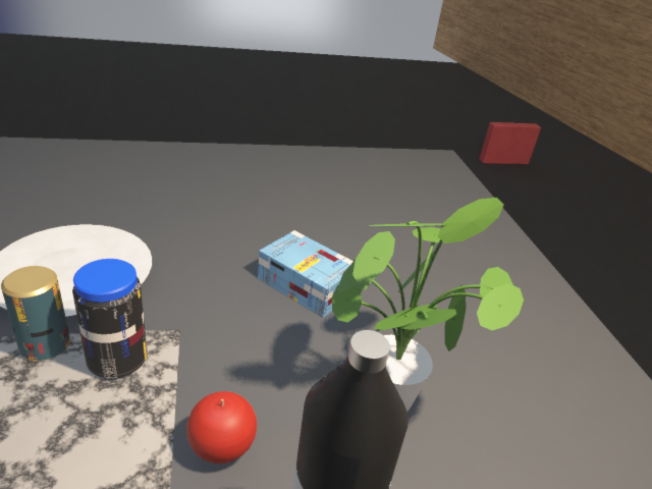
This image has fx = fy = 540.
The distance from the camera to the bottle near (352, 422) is 413 mm.
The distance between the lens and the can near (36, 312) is 701 mm.
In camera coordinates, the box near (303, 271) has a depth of 890 mm.
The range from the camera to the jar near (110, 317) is 675 mm.
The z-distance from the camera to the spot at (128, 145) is 1347 mm.
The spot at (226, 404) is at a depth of 634 mm.
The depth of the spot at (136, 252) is 964 mm.
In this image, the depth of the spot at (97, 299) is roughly 659 mm.
